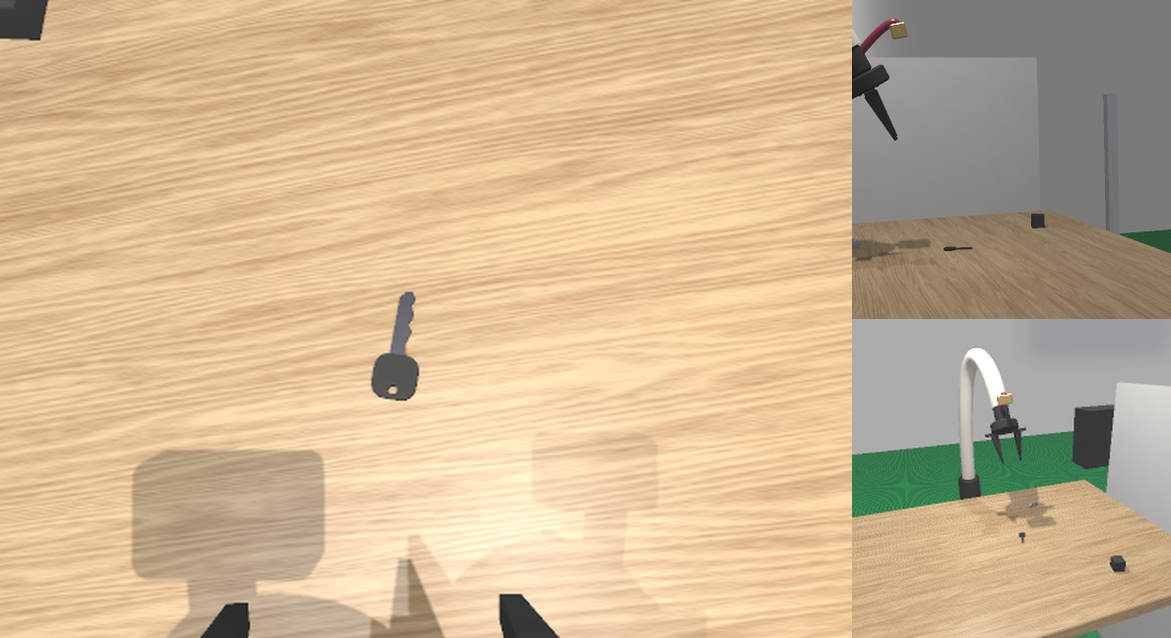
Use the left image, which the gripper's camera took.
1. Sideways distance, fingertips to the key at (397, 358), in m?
Right: 0.014 m.
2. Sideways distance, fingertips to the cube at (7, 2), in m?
Left: 0.167 m.
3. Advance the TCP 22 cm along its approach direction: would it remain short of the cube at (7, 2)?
Yes.
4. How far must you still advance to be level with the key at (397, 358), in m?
0.210 m.
